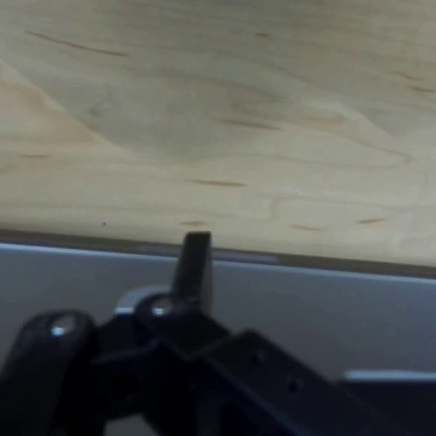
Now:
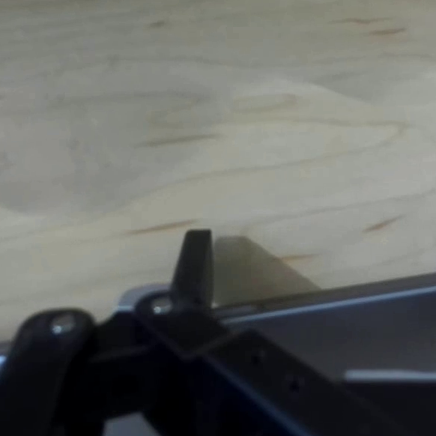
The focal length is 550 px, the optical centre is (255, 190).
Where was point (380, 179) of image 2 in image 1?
[380, 190]
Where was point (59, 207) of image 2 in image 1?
[147, 149]
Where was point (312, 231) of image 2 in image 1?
[322, 213]
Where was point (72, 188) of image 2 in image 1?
[161, 138]
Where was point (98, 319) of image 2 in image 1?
[151, 236]
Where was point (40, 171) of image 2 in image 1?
[140, 118]
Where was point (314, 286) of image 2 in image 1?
[310, 251]
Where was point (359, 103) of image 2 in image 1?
[385, 134]
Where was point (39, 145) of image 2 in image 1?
[145, 100]
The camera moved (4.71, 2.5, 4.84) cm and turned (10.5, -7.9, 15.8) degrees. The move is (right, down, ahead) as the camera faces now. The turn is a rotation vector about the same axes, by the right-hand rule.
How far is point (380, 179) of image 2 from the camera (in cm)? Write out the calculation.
Match in image 1: (380, 190)
Lens distortion: small
Corrected for the turn = (380, 190) rotated by (-10.5, 7.9, -15.8) degrees = (473, 246)
Parallax in x = 473 - 380 = 93 px
Pixels from centre = 473 - 255 = 218 px
Depth = (focal length * move right - pixels from centre * move ahead) / parallax = (550 * 4.71 - 218 * 4.84) / 93 = (2590.5 - 1055.12) / 93 = 1535.38 / 93 = 16.5 cm
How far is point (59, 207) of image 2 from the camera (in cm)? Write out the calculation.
Match in image 1: (147, 149)
Lens distortion: small
Corrected for the turn = (147, 149) rotated by (-10.5, 7.9, -15.8) degrees = (230, 269)
Parallax in x = 230 - 59 = 171 px
Pixels from centre = 230 - 255 = -25 px
Depth = (focal length * move right - pixels from centre * move ahead) / parallax = (550 * 4.71 - (-25) * 4.84) / 171 = (2590.5 - (-121)) / 171 = 2711.5 / 171 = 15.9 cm
